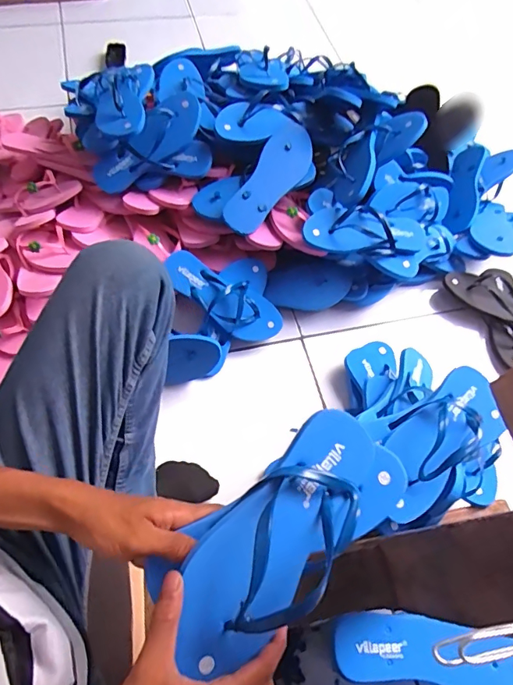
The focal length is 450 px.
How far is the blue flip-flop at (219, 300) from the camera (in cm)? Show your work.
Edges: (164, 262), (280, 330)
True span ≈ 25.3 cm
Apparent span = √((280 − 164)² + (330 − 262)²) = 134 px
Distance = focal length × true span ÷ apparent span = 450 × 25.3 ÷ 134 = 85.0 cm
